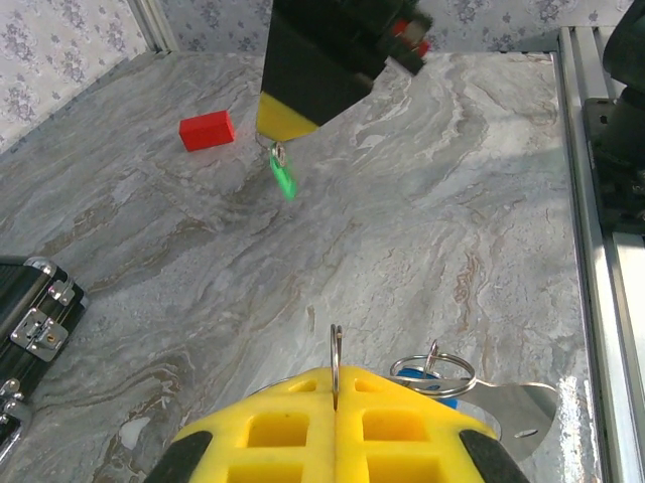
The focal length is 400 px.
Seen from the camera, of point [51, 227] and point [124, 346] the further one is point [51, 227].
Point [99, 112] has a depth from the camera of 602 millimeters.
The distance of point [51, 227] from point [99, 112] is about 254 millimeters.
The picture puts point [132, 37] at a depth of 753 millimeters.
